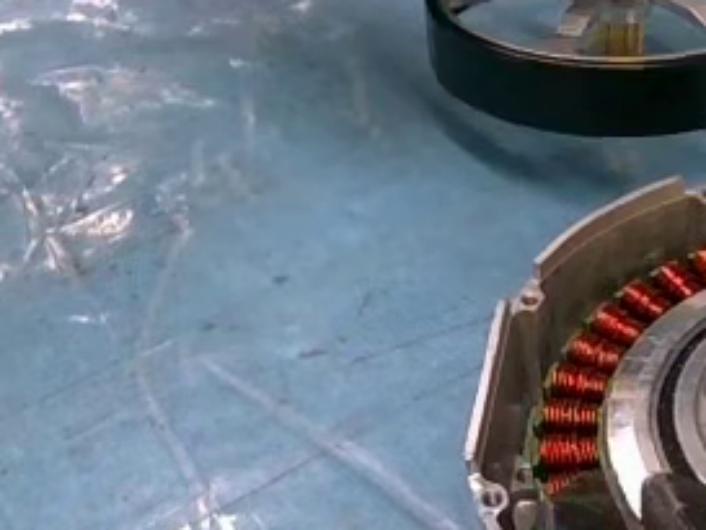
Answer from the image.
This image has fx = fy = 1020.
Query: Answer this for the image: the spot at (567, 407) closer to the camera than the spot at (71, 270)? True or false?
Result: True
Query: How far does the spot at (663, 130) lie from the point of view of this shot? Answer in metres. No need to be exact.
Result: 0.20m
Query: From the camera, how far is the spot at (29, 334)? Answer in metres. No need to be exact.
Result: 0.21m
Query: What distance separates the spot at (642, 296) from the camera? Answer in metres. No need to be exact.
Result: 0.14m
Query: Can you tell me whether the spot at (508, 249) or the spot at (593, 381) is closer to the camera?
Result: The spot at (593, 381)
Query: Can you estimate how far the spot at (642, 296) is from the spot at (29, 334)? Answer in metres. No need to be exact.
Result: 0.12m
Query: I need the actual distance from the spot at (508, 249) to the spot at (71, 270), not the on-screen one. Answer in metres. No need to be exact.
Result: 0.09m
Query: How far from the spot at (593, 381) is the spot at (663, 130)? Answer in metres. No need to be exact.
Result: 0.09m
